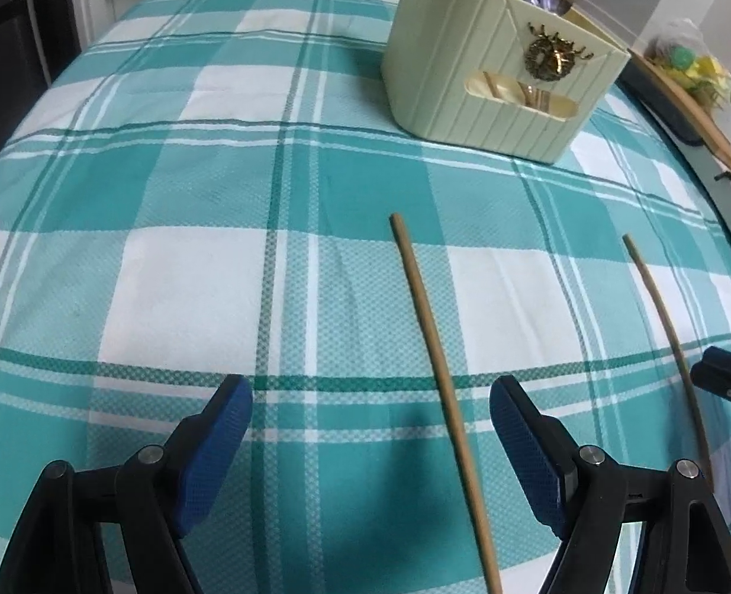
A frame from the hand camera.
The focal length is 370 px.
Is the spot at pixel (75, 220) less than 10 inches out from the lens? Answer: Yes
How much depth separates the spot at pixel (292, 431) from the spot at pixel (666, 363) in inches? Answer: 2.3 inches
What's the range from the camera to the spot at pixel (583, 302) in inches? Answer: 8.0 inches
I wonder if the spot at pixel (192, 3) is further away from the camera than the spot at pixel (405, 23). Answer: Yes
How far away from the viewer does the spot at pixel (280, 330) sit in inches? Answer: 6.2 inches
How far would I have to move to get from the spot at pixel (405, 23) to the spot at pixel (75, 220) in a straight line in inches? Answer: 10.1 inches
